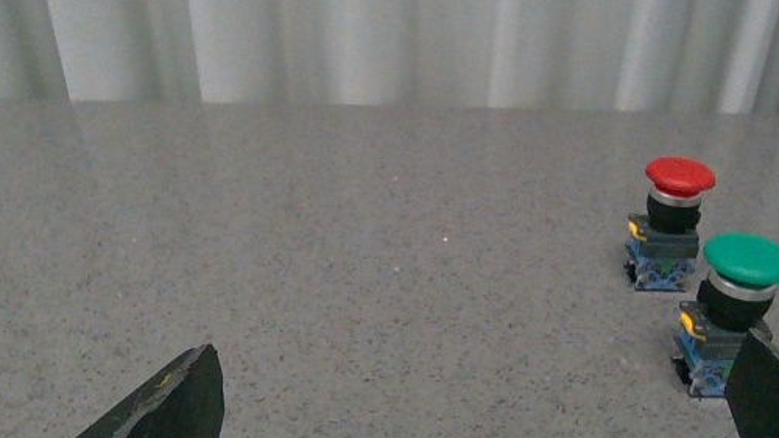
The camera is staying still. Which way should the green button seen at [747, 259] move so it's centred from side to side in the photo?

Left.

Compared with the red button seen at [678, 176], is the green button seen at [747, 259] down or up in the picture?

Down.

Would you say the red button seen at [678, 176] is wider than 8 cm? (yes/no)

No.

